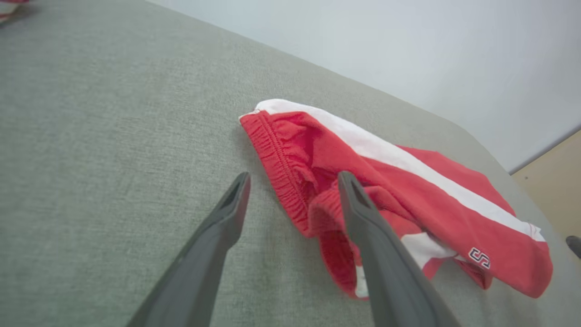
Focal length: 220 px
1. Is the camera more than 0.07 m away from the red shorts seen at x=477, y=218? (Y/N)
Y.
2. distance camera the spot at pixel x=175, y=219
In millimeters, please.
The depth is 135 mm.
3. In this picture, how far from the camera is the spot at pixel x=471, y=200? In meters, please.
The depth is 0.193 m.
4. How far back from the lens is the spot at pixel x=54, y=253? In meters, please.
About 0.104 m from the camera.
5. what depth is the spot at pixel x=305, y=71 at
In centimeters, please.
Estimated at 33.6 cm.
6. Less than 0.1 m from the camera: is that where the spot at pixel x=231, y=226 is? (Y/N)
Y.
